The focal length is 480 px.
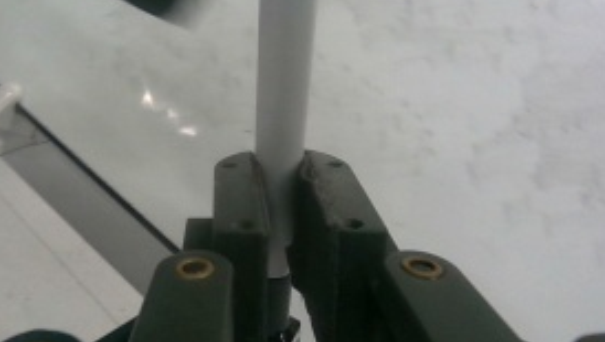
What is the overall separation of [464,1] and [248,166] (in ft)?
0.559

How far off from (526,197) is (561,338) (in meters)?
0.052

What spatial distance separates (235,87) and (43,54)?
0.101m

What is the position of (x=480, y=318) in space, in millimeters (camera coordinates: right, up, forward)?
(22, -19, 65)

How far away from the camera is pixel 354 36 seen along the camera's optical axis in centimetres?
22.4

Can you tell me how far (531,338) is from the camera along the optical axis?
18.5cm

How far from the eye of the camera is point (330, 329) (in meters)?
0.082

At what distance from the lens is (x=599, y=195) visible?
0.201 metres

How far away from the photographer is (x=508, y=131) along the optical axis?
0.210 meters

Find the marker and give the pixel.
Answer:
[283, 67]

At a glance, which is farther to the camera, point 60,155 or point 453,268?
point 60,155

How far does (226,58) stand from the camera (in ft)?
0.728

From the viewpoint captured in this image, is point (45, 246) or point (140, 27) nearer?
point (45, 246)

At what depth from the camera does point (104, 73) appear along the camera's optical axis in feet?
0.723

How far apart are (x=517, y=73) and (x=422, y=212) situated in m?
0.075

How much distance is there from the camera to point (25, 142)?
0.235 metres

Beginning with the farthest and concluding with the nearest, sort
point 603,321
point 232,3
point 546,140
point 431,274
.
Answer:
point 232,3 → point 546,140 → point 603,321 → point 431,274

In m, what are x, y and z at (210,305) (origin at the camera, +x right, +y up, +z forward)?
(-0.012, -0.018, 0.063)
